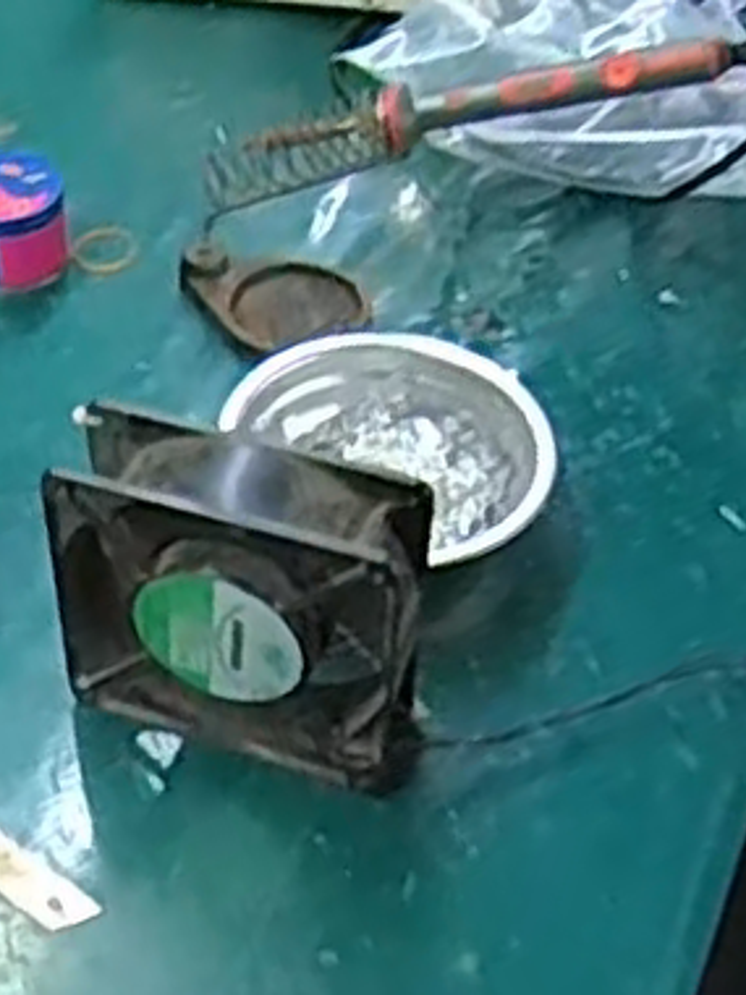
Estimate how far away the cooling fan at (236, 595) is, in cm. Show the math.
Edge pixels: (43, 523), (419, 620)
Real size ~ 13.3 cm
Apparent size = sqrt((419 - 43)**2 + (620 - 523)**2) = 388 px
Focal length ~ 1570 px
Distance from the camera = focal length * real size / apparent size = 1570 * 13.3 / 388 = 53.8 cm
